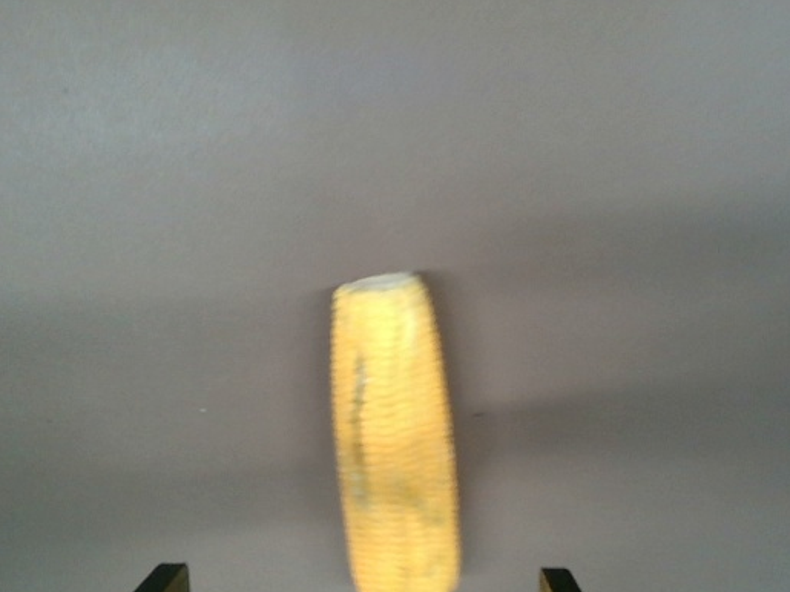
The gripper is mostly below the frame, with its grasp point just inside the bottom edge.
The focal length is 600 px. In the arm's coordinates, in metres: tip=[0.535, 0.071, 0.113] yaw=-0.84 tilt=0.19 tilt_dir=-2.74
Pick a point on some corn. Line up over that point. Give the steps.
Corn: pixel (393, 431)
Going straight down, the gripper lands at: (391, 461)
Error right in the image ≈ 0.001 m
Error up in the image ≈ 0.013 m
Image right, in the arm's axes = (cos(yaw), sin(yaw)) = (cos(-0.84), sin(-0.84)) = (0.667, -0.745)
Image up, in the arm's axes = (-sin(yaw), cos(yaw)) = (0.745, 0.667)
Move = error right × image right + error up × image up = 0.001 × (0.667, -0.745) + 0.013 × (0.745, 0.667) = (0.010, 0.008) m
Target = tip + move = (0.535, 0.071) + (0.010, 0.008) = (0.545, 0.079) m
Distance to move = √(0.010² + 0.008²) = 0.013 m
Already lined up (within 0.02 m)? 0.013 < 0.02, so yes
